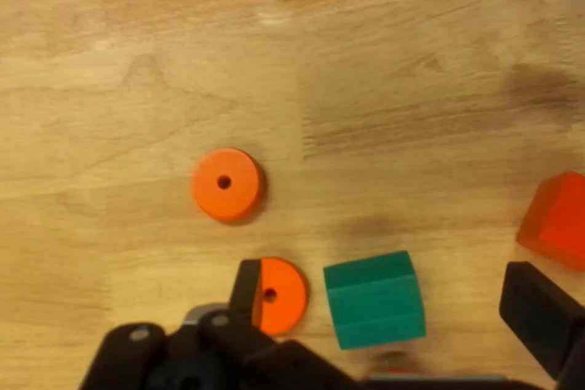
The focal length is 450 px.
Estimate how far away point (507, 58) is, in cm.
22.4
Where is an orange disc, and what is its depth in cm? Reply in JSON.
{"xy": [286, 294], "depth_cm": 21.5}
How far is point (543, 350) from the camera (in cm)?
13.5
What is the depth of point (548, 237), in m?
0.188
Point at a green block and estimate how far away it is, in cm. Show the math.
Position in the image: (375, 301)
Opposite edges: (330, 310), (421, 292)
Apparent size = √((421 - 330)² + (310 - 292)²) = 93 px
Physical size ≈ 3.8 cm
Depth = focal length × physical size / apparent size = 450 × 3.8 / 93 = 18.4 cm
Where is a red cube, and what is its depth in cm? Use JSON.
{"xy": [584, 221], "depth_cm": 18.6}
